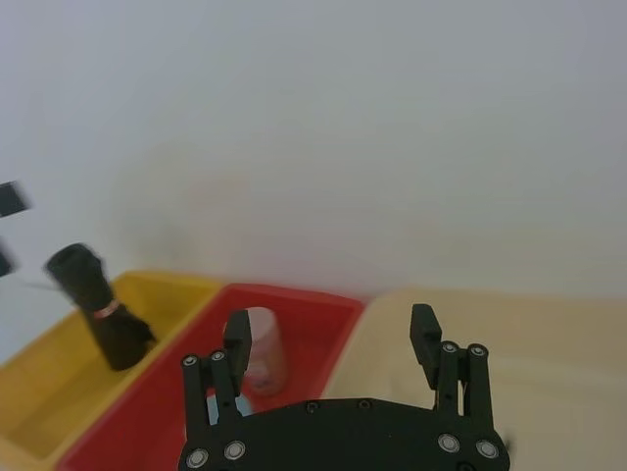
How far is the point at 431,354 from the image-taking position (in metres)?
0.15

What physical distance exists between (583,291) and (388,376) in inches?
7.53

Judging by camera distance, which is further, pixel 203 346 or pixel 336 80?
pixel 203 346

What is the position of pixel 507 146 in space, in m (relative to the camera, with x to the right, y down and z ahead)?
(0.142, -0.065, 0.281)

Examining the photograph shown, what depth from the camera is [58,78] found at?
435mm

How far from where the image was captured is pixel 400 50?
277mm

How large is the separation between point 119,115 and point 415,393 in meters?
0.43

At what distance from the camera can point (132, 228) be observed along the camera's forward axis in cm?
53.4

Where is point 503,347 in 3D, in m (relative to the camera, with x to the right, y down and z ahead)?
(0.184, 0.110, 0.373)

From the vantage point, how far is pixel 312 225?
40.4 centimetres

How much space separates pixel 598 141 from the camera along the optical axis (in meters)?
0.25

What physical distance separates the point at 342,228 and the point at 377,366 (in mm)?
145

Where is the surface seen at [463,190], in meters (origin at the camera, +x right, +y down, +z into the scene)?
(0.122, -0.036, 0.314)

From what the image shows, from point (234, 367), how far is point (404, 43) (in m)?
0.25

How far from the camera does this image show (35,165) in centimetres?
54.0

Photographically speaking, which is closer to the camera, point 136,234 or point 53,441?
point 53,441

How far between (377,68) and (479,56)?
7.2 cm

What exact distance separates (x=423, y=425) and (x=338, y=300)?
1.002ft

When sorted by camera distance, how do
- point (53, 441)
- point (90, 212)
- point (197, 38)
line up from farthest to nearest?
point (90, 212)
point (53, 441)
point (197, 38)

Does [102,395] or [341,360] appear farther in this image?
[102,395]

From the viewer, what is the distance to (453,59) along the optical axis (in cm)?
26.5

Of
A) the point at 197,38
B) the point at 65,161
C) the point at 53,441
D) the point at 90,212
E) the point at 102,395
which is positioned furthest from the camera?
the point at 90,212

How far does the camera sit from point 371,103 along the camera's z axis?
0.31m
